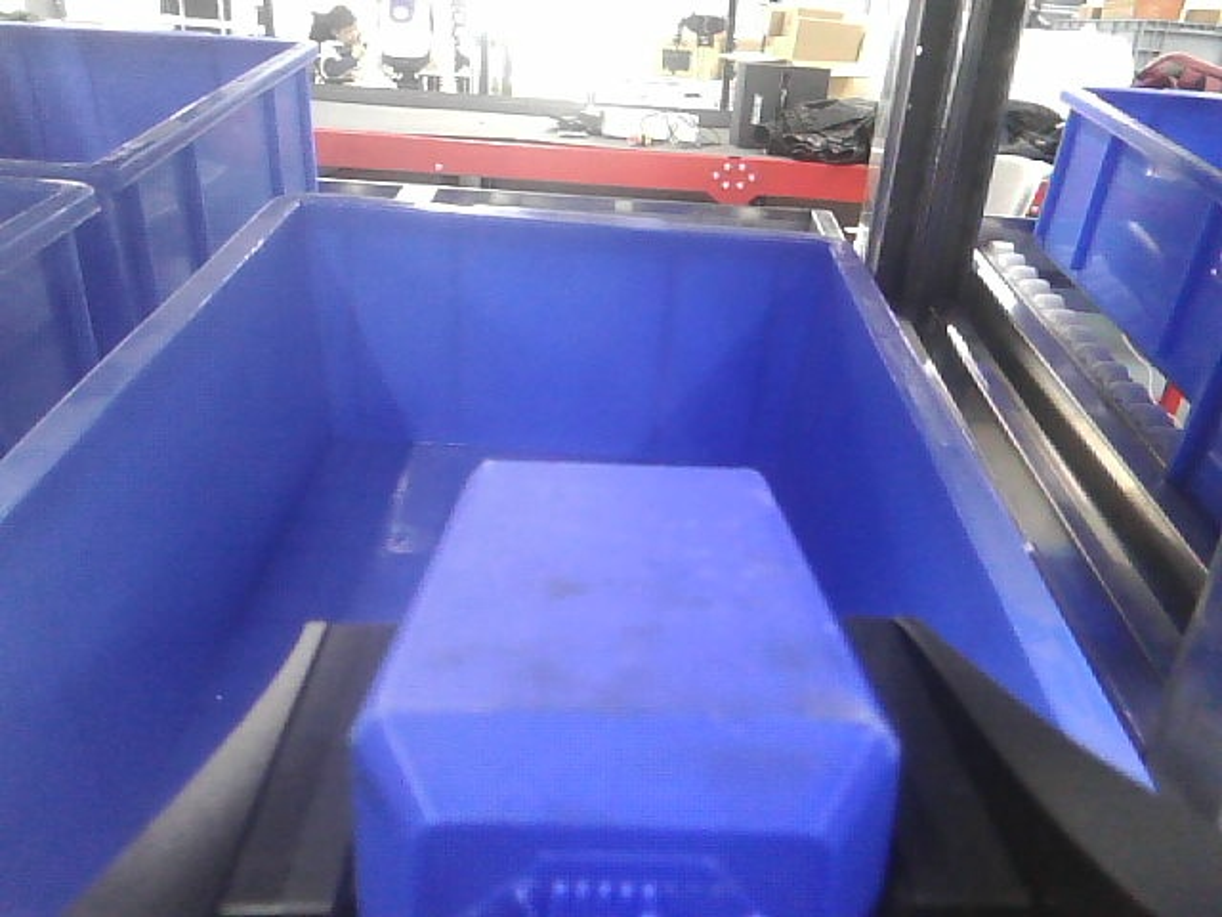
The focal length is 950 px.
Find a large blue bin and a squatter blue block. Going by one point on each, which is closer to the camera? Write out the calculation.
Large blue bin: pixel (184, 128), depth ≈ 68.8 cm
Squatter blue block: pixel (621, 717), depth ≈ 7.1 cm
Comparison: 7.1 < 68.8
Answer: squatter blue block
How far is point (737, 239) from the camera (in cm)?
57.3
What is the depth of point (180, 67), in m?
0.961
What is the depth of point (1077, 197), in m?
0.926
